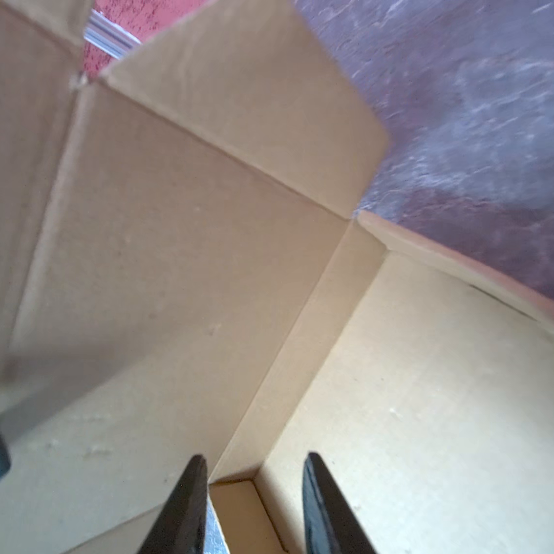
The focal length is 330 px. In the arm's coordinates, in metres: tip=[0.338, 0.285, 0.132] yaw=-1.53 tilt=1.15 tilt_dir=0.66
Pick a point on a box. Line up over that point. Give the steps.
Box: pixel (91, 267)
Going straight down, the gripper lands at: (437, 449)
Gap right in the picture ≈ -0.002 m
Gap up in the picture ≈ 0.048 m
Picture right, in the arm's axes = (cos(yaw), sin(yaw)) = (cos(-1.53), sin(-1.53)) = (0.041, -0.999)
Picture up, in the arm's axes = (-sin(yaw), cos(yaw)) = (0.999, 0.041)
Move = gap right × picture right + gap up × picture up = -0.002 × (0.041, -0.999) + 0.048 × (0.999, 0.041) = (0.048, 0.004) m
New position = tip + move = (0.338, 0.285) + (0.048, 0.004) = (0.386, 0.289) m
Distance to move = √(0.048² + 0.004²) = 0.048 m
Lined up already (within 0.02 m)? 0.048 ≥ 0.02, so no
